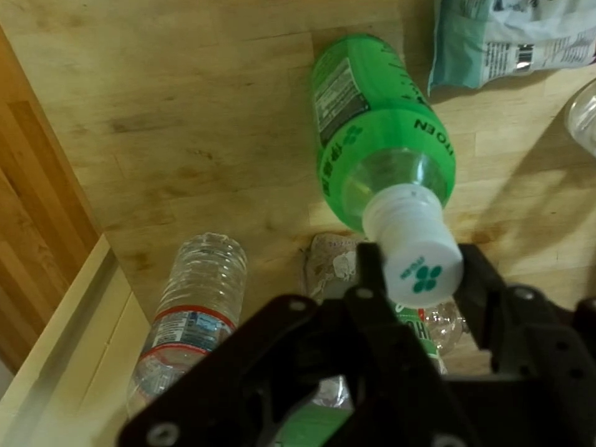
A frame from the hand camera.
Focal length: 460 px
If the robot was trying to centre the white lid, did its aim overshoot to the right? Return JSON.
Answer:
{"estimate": "no"}
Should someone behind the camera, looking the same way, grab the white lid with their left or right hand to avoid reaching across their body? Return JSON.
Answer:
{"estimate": "right"}
